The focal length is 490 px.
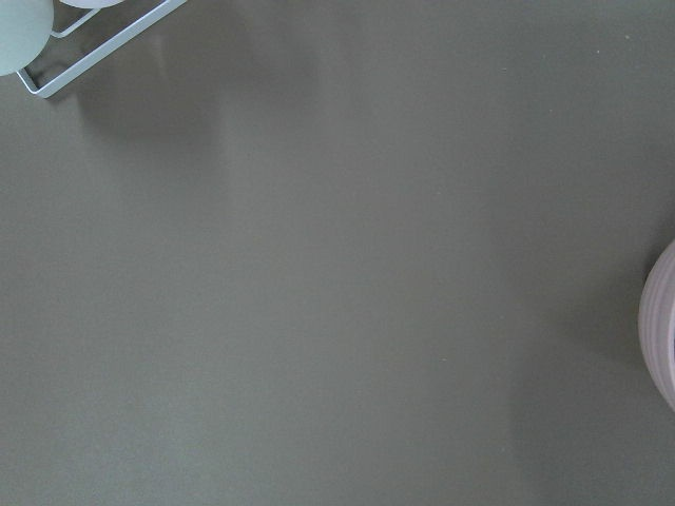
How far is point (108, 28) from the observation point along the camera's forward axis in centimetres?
38.8

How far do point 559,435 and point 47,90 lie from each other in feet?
1.648

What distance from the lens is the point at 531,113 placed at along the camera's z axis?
391 mm

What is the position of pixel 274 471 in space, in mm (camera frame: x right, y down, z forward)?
(-54, 183, 415)

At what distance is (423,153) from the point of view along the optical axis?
1.294 feet

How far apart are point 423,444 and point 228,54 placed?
35.7 cm

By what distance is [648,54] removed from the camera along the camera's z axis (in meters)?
0.386

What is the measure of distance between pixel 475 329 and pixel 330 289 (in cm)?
12.3

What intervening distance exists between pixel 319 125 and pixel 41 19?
196 mm

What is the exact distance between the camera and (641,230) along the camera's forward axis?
396 millimetres

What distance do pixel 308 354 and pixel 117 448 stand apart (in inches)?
7.16

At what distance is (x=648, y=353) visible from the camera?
0.351 metres

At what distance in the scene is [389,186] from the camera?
39.7 cm

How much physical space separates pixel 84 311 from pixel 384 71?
314 mm

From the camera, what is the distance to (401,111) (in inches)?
15.45

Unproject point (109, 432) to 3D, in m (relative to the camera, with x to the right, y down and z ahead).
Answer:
(-0.194, 0.150, 0.414)

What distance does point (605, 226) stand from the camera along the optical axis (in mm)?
397

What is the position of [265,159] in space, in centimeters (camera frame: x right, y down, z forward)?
(-5.9, -7.8, 39.7)
